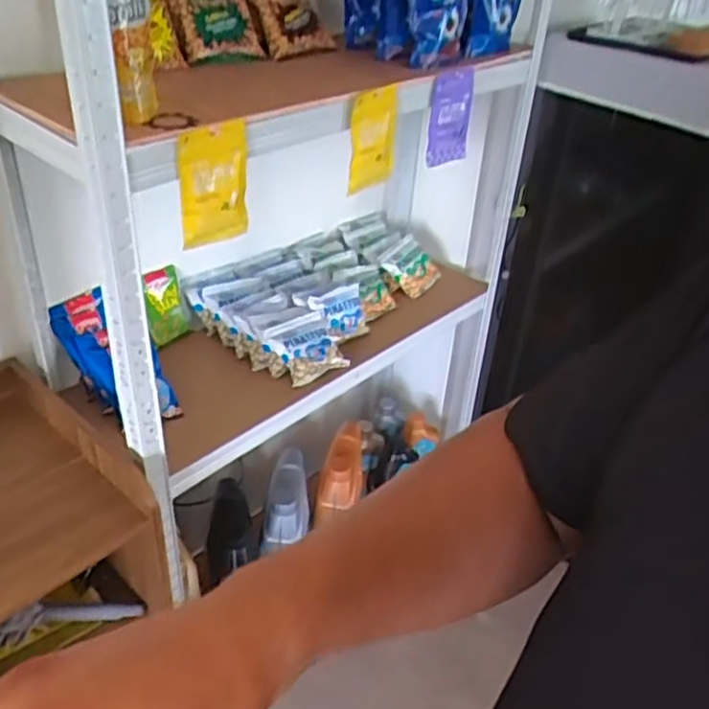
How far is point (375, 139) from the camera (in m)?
1.045
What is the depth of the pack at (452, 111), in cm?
119.1
